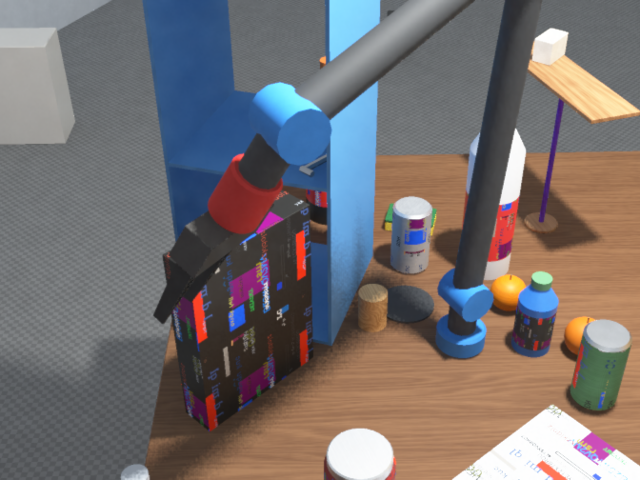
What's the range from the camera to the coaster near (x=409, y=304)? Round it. about 1.4 metres
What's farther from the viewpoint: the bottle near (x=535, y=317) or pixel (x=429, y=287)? pixel (x=429, y=287)
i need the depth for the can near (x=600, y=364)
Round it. about 1.2 metres
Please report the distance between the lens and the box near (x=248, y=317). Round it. about 1.1 metres
